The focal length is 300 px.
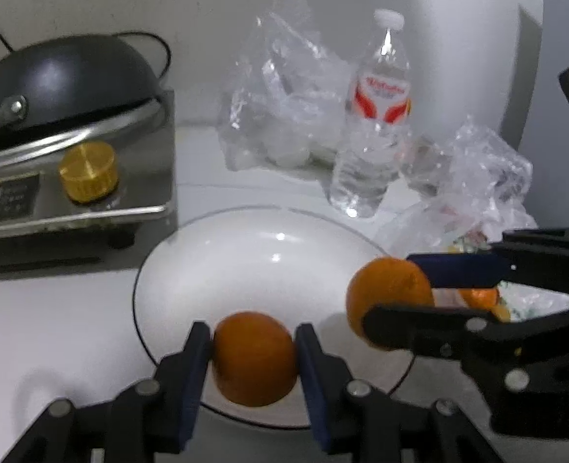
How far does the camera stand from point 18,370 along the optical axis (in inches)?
4.51

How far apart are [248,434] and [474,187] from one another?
356 mm

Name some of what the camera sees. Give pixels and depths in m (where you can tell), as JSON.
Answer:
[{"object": "water bottle", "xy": [375, 122]}, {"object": "white plate", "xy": [253, 245], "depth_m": 0.234}]

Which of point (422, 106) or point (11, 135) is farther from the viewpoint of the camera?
point (422, 106)

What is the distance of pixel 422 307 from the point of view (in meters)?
0.103

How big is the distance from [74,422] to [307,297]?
0.171m

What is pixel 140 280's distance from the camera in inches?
6.26

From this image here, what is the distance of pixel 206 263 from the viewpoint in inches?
8.25

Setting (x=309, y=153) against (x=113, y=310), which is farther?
(x=309, y=153)

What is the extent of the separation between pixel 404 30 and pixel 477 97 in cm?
33.1

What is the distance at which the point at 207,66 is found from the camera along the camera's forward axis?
50.3cm

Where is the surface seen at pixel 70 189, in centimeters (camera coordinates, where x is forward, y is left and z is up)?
(14.6, 12.7, 2.9)

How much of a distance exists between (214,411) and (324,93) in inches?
12.64

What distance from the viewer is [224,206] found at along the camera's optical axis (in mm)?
305

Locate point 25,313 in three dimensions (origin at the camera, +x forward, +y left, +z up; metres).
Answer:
(0.149, 0.186, -0.056)

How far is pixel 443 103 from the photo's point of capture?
2.233 feet

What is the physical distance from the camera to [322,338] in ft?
0.586

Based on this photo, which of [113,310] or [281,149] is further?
[281,149]
